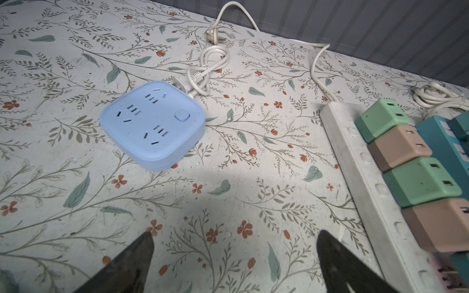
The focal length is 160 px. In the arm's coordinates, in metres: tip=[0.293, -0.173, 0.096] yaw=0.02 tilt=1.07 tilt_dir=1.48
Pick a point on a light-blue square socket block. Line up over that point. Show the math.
Light-blue square socket block: pixel (154, 121)
Going straight down, the gripper lands at: (216, 251)
Offset right in the image: about -0.082 m
Offset up in the image: about 0.120 m
Image right, in the arm's axes = (cos(yaw), sin(yaw)) = (cos(0.02), sin(0.02)) = (1.000, 0.020)
Image up, in the arm's axes = (-sin(yaw), cos(yaw)) = (-0.020, 1.000)
Move = offset right * image right + offset up * image up = -0.082 * (1.000, 0.020) + 0.120 * (-0.020, 1.000) = (-0.084, 0.118) m
Goal = tip + move = (0.293, -0.173) + (-0.084, 0.118) = (0.209, -0.055) m
Distance to move = sqrt((-0.084)^2 + 0.118^2) = 0.145 m
Lined up already (within 0.02 m)? 0.145 >= 0.02, so no
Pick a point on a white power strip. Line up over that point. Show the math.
White power strip: pixel (403, 259)
Going straight down, the gripper lands at: (216, 251)
Offset right in the image: about 0.187 m
Offset up in the image: about -0.009 m
Image right, in the arm's axes = (cos(yaw), sin(yaw)) = (cos(0.02), sin(0.02)) = (1.000, 0.020)
Image up, in the arm's axes = (-sin(yaw), cos(yaw)) = (-0.020, 1.000)
Move = offset right * image right + offset up * image up = 0.187 * (1.000, 0.020) + (-0.009) * (-0.020, 1.000) = (0.187, -0.005) m
Goal = tip + move = (0.293, -0.173) + (0.187, -0.005) = (0.480, -0.178) m
Distance to move = sqrt(0.187^2 + (-0.005)^2) = 0.187 m
Lined up already (within 0.02 m)? 0.187 >= 0.02, so no
